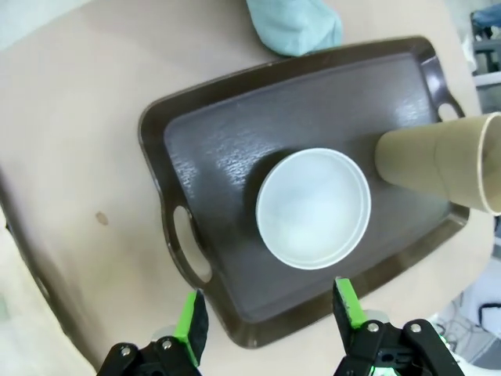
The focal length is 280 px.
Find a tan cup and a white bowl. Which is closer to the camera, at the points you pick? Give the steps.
Tan cup: at (419, 160), depth ≈ 24.0 cm
White bowl: at (314, 197), depth ≈ 29.1 cm
Depths: 24.0 < 29.1
Closer: tan cup
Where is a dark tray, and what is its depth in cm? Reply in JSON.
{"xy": [213, 137], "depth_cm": 28.4}
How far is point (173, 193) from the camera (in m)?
0.280
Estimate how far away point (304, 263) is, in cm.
28.1
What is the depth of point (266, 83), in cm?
28.9
